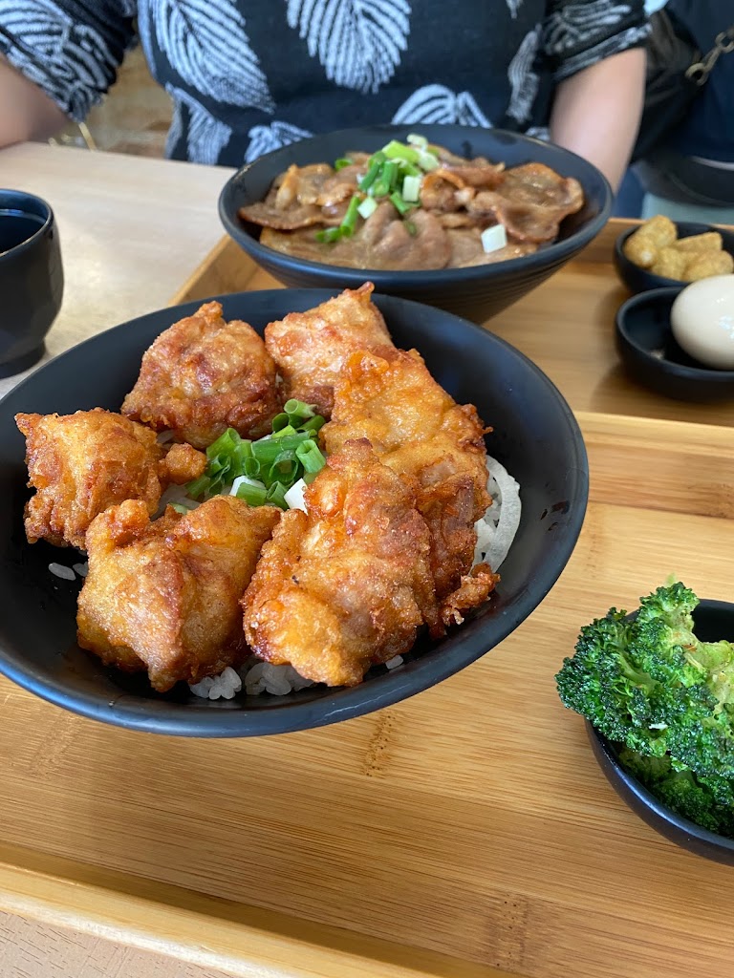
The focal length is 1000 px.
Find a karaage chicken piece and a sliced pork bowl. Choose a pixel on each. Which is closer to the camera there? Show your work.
Karaage chicken piece: pixel (419, 447), depth ≈ 33.0 cm
Sliced pork bowl: pixel (419, 213), depth ≈ 47.4 cm
Comparison: 33.0 < 47.4
Answer: karaage chicken piece
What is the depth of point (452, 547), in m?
0.31
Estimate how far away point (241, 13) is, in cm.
58.2
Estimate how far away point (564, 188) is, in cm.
49.6
